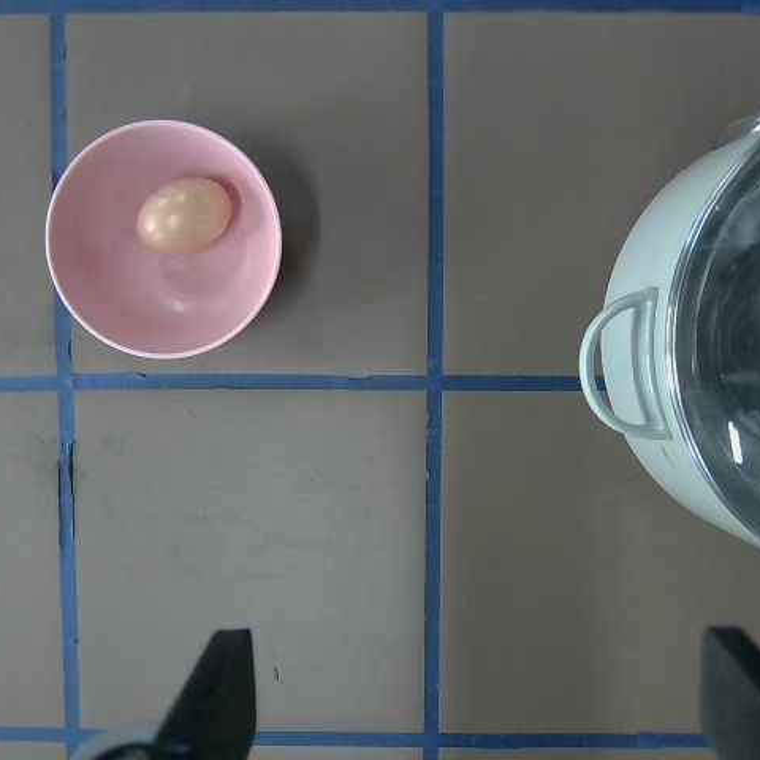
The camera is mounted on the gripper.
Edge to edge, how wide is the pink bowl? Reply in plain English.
Around 13.4 cm, I'd say.
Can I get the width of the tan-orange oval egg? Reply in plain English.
It's about 5.3 cm across.
